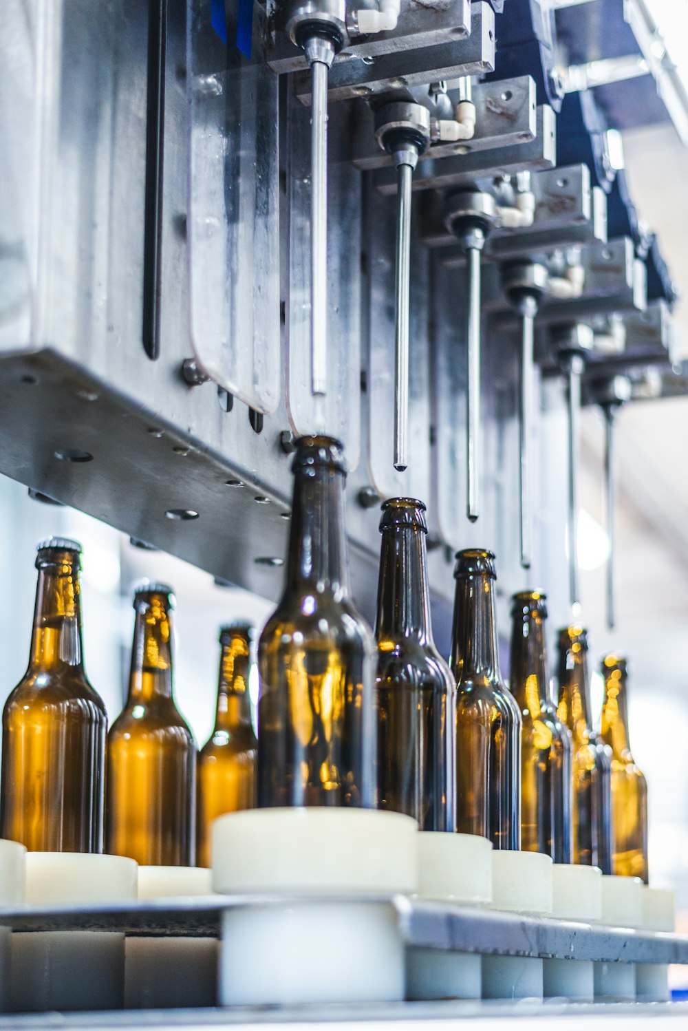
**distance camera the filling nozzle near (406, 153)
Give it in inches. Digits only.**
55.9

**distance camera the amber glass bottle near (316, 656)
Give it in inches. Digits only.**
43.7

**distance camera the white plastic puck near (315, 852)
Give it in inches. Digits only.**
41.7

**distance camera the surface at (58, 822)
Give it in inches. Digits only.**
51.3

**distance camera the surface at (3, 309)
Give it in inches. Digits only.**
45.0

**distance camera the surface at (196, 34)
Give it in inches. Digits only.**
52.3

